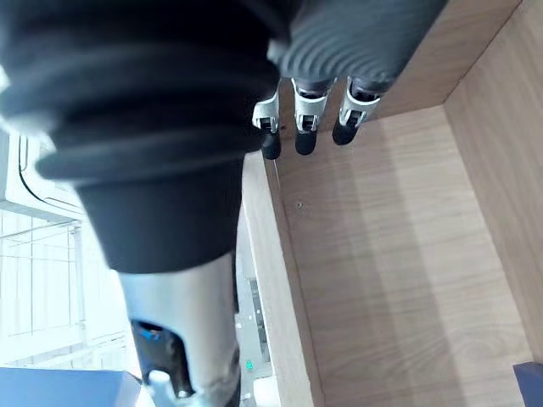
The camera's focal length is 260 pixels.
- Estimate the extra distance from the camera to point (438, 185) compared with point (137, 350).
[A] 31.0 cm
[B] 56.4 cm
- A
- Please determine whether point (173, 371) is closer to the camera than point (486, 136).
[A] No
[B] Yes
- B
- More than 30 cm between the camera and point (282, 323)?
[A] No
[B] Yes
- A
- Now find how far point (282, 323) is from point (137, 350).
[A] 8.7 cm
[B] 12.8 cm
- A
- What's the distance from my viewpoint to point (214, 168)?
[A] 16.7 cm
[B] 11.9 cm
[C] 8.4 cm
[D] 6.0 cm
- D
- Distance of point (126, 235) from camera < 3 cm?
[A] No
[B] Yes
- A
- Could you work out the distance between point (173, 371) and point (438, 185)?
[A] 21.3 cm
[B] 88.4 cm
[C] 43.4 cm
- C
